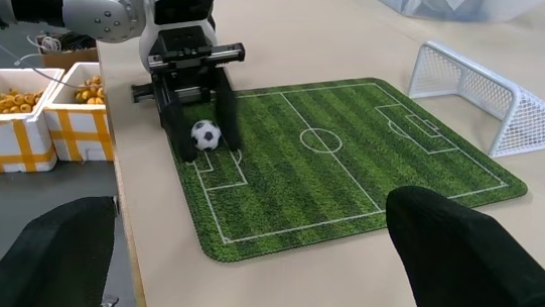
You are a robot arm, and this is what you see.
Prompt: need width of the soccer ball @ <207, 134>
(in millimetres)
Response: about 21 millimetres

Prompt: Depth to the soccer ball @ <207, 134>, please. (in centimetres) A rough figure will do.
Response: about 30 centimetres

